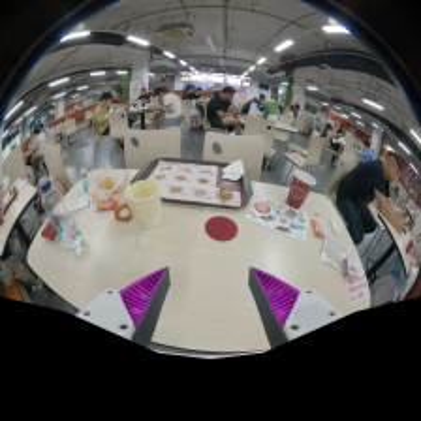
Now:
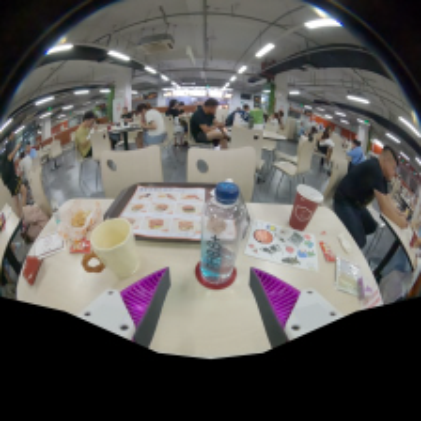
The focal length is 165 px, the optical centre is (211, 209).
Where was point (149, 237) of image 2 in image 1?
[169, 199]
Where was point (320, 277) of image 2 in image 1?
[307, 247]
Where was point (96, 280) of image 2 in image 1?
[123, 230]
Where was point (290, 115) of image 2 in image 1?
[306, 109]
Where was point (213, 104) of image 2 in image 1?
[230, 91]
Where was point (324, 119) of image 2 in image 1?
[340, 118]
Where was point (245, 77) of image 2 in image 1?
[264, 68]
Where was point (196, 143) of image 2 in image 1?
[212, 128]
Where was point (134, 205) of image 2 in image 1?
[157, 175]
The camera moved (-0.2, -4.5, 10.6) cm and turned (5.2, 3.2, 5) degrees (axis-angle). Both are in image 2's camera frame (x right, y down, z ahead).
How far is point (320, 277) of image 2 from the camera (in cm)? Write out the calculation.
Same point in image 1: (307, 247)
Lens distortion: too large to triangulate
Depth ≈ 32.2 cm
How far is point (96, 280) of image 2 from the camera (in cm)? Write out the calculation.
Same point in image 1: (123, 230)
Lens distortion: too large to triangulate
Depth ≈ 27.7 cm
